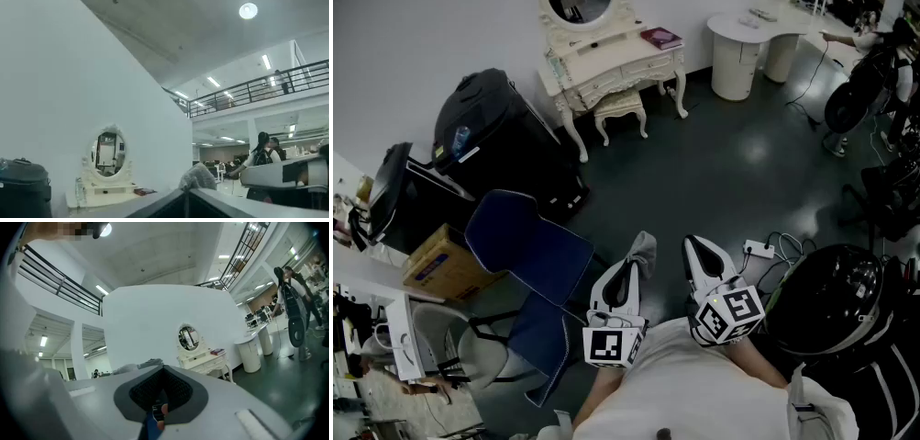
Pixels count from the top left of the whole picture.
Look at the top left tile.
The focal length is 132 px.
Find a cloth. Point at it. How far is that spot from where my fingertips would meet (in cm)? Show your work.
Where the fingertips would meet: pixel (191, 187), depth: about 11.0 cm
Cloth: pixel (197, 178), depth: about 11.3 cm
Ahead = object depth - fingertip depth = 11.3 - 11.0 = 0.3 cm
Right of the fingertips: about 0.5 cm
Down from the fingertips: about -0.7 cm
Distance = sqrt(ahead^2 + right^2 + down^2) = sqrt(0.3^2 + 0.5^2 + (-0.7)^2) = 0.9 cm
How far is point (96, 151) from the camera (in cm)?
143.4
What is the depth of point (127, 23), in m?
3.58
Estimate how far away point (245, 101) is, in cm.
406.0
